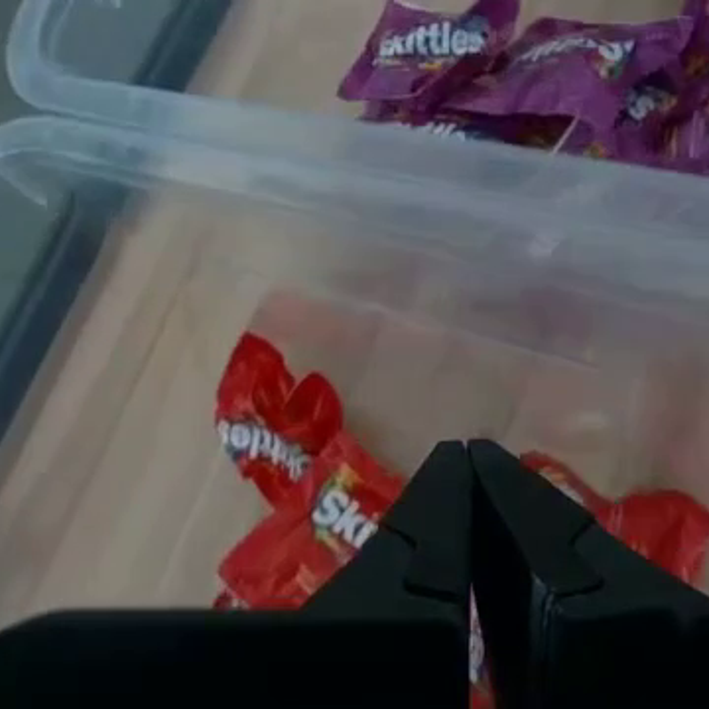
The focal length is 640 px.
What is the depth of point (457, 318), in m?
0.28
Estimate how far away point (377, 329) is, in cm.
28.9
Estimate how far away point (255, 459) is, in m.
0.27
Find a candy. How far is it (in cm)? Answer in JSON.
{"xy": [278, 414], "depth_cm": 26.2}
